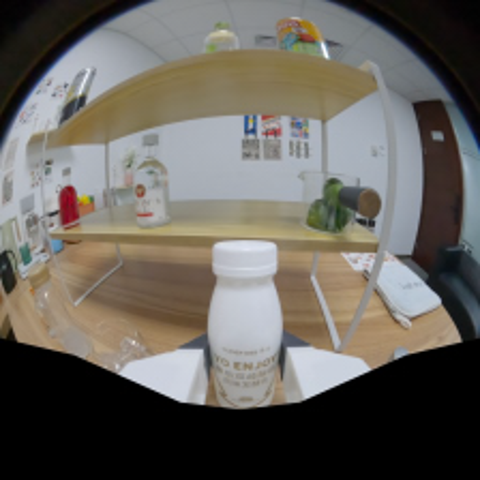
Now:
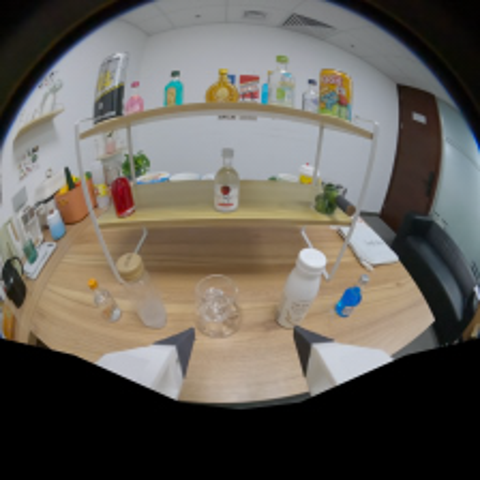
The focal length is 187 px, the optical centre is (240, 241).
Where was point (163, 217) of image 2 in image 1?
[85, 231]
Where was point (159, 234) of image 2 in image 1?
[133, 266]
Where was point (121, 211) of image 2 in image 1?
[66, 222]
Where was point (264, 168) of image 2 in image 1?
hidden
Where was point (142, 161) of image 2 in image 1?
hidden
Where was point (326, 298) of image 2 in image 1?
hidden
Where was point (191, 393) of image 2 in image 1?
out of view
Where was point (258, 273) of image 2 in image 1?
hidden
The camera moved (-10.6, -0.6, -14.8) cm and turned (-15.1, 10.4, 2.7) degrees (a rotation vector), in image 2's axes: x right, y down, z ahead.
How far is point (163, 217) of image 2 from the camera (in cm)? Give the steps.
Match in image 1: (85, 231)
Lens distortion: too large to triangulate
Depth ≈ 28.0 cm
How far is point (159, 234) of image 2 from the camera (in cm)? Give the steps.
Match in image 1: (133, 266)
Lens distortion: too large to triangulate
Depth ≈ 51.8 cm
